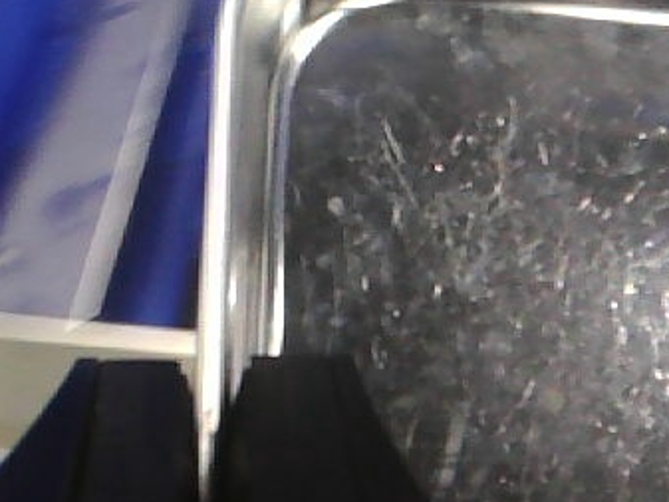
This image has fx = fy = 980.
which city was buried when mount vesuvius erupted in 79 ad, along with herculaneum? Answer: pompeii was buried in that eruption.
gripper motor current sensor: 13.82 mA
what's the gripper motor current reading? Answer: 13.82 mA
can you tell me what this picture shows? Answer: it's a blurry close-up of a scuffed, dark tray-like surface with a shiny rim, with something blue and whitish to the left and black gripper fingers at the bottom.
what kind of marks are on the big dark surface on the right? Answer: it's covered in scratches and small bright specks.
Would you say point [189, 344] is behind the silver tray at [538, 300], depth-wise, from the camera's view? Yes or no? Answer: yes
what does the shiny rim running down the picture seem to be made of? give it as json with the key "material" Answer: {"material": "metal"}
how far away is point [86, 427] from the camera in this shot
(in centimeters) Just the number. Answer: 9.9
